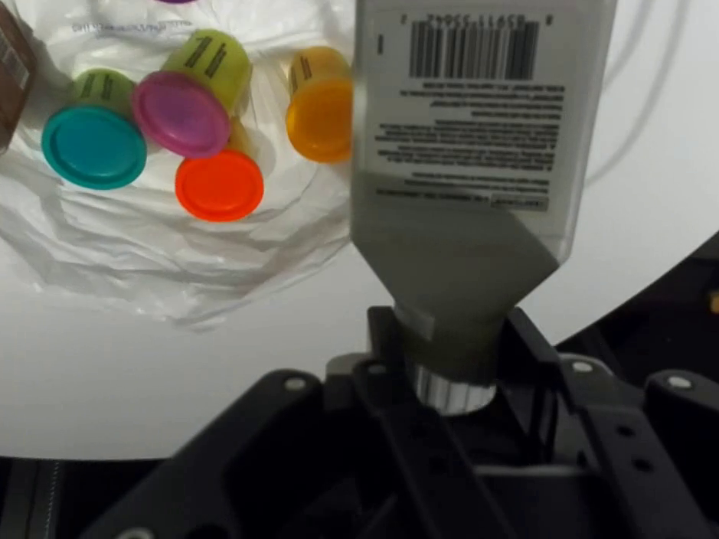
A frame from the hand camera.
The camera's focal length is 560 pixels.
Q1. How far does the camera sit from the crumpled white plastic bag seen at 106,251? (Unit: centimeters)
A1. About 36.0 cm.

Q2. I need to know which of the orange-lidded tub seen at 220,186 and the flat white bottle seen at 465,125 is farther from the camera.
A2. The orange-lidded tub.

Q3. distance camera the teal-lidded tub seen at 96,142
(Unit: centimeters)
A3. About 29.3 cm.

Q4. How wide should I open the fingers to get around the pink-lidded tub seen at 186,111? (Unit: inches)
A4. About 1.8 in.

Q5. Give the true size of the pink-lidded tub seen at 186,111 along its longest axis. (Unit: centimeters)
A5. About 7.1 cm.

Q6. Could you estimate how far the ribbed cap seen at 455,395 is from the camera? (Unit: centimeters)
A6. About 15.6 cm.

